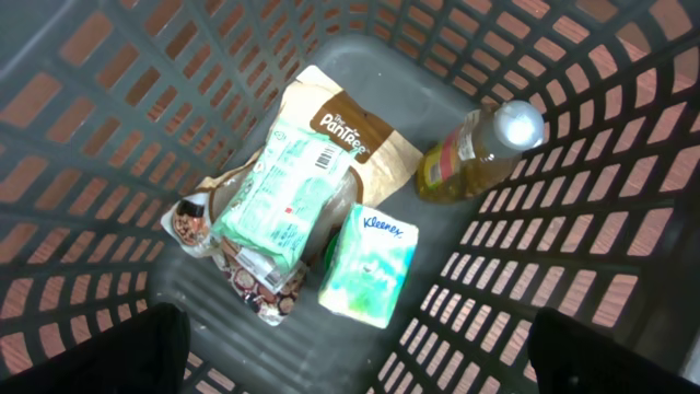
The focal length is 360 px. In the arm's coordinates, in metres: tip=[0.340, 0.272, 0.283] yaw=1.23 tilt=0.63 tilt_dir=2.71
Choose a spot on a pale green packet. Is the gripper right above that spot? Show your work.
Pale green packet: at (266, 220)
Going straight down, the gripper lands at: (334, 284)
Error right in the image ≈ -0.056 m
Error up in the image ≈ 0.048 m
Image right, in the arm's axes = (cos(yaw), sin(yaw)) = (cos(1.23), sin(1.23)) = (0.334, 0.942)
Image up, in the arm's axes = (-sin(yaw), cos(yaw)) = (-0.942, 0.334)
Move = error right × image right + error up × image up = -0.056 × (0.334, 0.942) + 0.048 × (-0.942, 0.334) = (-0.064, -0.037) m
Target = tip + move = (0.340, 0.272) + (-0.064, -0.037) = (0.276, 0.235) m
Length of the move = √((-0.064)² + (-0.037)²) = 0.074 m
Lined up (within 0.02 m)? 0.074 ≥ 0.02, so no
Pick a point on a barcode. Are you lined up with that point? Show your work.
Barcode: at (324, 159)
Going straight down, the gripper lands at: (334, 284)
Error right in the image ≈ -0.009 m
Error up in the image ≈ 0.105 m
Image right, in the arm's axes = (cos(yaw), sin(yaw)) = (cos(1.23), sin(1.23)) = (0.334, 0.942)
Image up, in the arm's axes = (-sin(yaw), cos(yaw)) = (-0.942, 0.334)
Move = error right × image right + error up × image up = -0.009 × (0.334, 0.942) + 0.105 × (-0.942, 0.334) = (-0.102, 0.027) m
Target = tip + move = (0.340, 0.272) + (-0.102, 0.027) = (0.238, 0.299) m
Length of the move = √((-0.102)² + 0.027²) = 0.106 m
Lined up (within 0.02 m)? 0.106 ≥ 0.02, so no
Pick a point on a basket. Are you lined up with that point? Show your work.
Basket: at (144, 81)
Going straight down, the gripper lands at: (334, 284)
Error right in the image ≈ -0.113 m
Error up in the image ≈ 0.117 m
Image right, in the arm's axes = (cos(yaw), sin(yaw)) = (cos(1.23), sin(1.23)) = (0.334, 0.942)
Image up, in the arm's axes = (-sin(yaw), cos(yaw)) = (-0.942, 0.334)
Move = error right × image right + error up × image up = -0.113 × (0.334, 0.942) + 0.117 × (-0.942, 0.334) = (-0.148, -0.067) m
Target = tip + move = (0.340, 0.272) + (-0.148, -0.067) = (0.192, 0.205) m
Length of the move = √((-0.148)² + (-0.067)²) = 0.162 m
Lined up (within 0.02 m)? 0.162 ≥ 0.02, so no
